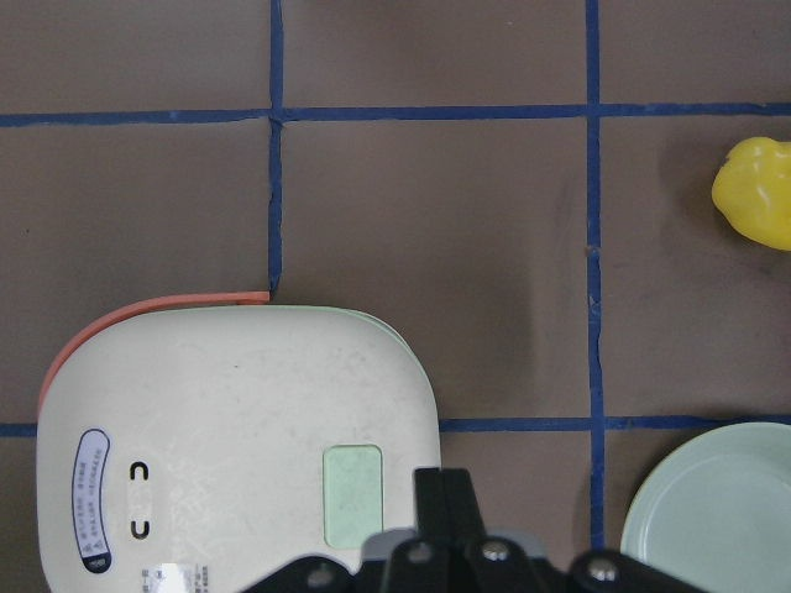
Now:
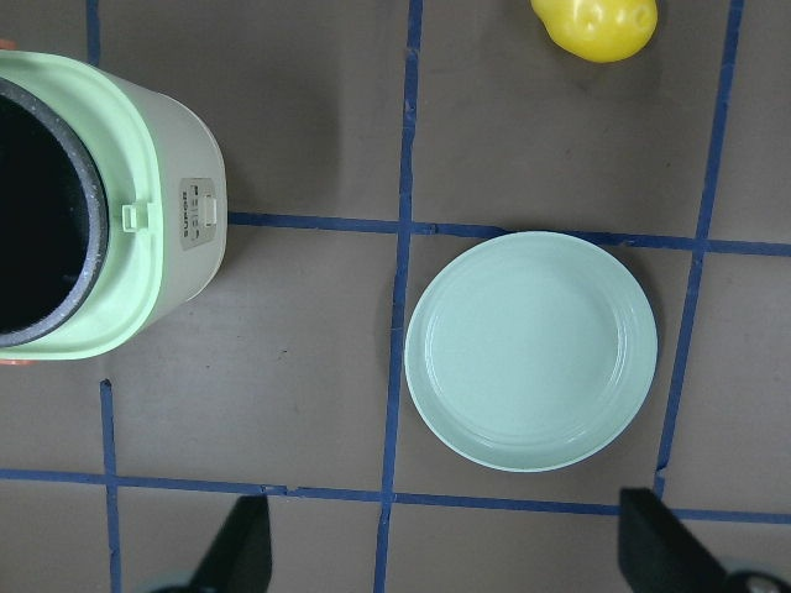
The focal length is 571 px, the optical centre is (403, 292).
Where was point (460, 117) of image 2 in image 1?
[646, 308]
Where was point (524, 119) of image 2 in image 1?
[711, 305]
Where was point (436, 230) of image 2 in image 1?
[632, 424]
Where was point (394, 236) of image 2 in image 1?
[587, 433]
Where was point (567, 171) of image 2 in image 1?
[761, 353]
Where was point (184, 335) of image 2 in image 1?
hidden
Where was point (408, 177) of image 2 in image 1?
[598, 371]
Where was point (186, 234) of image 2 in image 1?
hidden
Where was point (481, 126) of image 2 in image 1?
[668, 315]
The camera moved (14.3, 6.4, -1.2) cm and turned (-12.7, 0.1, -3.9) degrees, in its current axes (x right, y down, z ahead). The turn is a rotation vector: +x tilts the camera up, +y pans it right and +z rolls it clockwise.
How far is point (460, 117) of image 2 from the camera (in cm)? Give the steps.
In image 1: (646, 308)
Lens distortion: small
Corrected for the turn = (646, 308) rotated by (12.7, -0.1, 3.9) degrees = (651, 197)
Parallax in x = 651 - 460 = 191 px
Pixels from centre = 651 - 403 = 248 px
Depth = (focal length · move right - pixels from centre · move ahead) / parallax = (571 · 14.3 - 248 · (-1.2)) / 191 = (8165.3 - (-297.6)) / 191 = 8462.9 / 191 = 44.3 cm
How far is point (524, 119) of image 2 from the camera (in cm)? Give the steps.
In image 1: (711, 305)
Lens distortion: small
Corrected for the turn = (711, 305) rotated by (12.7, -0.1, 3.9) degrees = (717, 199)
Parallax in x = 717 - 524 = 193 px
Pixels from centre = 717 - 403 = 314 px
Depth = (focal length · move right - pixels from centre · move ahead) / parallax = (571 · 14.3 - 314 · (-1.2)) / 193 = (8165.3 - (-376.8)) / 193 = 8542.1 / 193 = 44.3 cm
